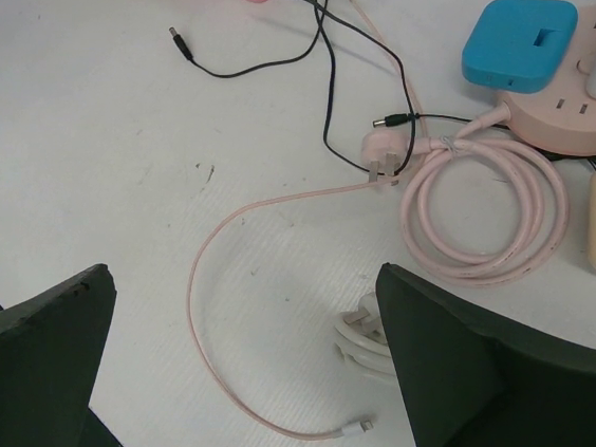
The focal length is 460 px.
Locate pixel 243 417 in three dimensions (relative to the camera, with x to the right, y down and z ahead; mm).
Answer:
(-43, 151, 352)

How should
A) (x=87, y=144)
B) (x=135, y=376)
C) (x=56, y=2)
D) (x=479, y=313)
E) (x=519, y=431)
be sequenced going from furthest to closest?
(x=56, y=2) → (x=87, y=144) → (x=135, y=376) → (x=479, y=313) → (x=519, y=431)

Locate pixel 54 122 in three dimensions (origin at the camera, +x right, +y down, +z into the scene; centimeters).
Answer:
(-26.4, -11.0, 46.6)

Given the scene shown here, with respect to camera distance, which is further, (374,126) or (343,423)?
(374,126)

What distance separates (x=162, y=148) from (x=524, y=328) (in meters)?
0.38

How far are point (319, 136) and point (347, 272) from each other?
0.376 ft

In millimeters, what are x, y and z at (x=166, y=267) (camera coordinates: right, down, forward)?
(-117, 39, 395)

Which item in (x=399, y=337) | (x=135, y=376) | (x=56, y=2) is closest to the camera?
(x=399, y=337)

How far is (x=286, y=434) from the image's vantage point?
0.34 meters

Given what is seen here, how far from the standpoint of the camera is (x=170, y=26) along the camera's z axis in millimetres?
449

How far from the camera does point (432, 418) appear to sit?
0.366ft

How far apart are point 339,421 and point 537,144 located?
0.23 metres

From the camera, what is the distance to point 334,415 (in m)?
0.34

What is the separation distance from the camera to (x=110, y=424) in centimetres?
38.0

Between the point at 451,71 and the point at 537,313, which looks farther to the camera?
the point at 451,71

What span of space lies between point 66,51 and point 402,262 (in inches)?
16.71

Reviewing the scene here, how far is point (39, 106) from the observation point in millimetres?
478

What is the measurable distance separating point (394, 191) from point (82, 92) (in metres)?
0.34

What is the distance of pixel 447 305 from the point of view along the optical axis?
0.11m

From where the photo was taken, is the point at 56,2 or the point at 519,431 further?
the point at 56,2

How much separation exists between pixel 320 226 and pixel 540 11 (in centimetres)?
20.4

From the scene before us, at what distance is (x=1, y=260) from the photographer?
1.473 feet

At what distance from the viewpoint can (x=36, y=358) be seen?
91 millimetres
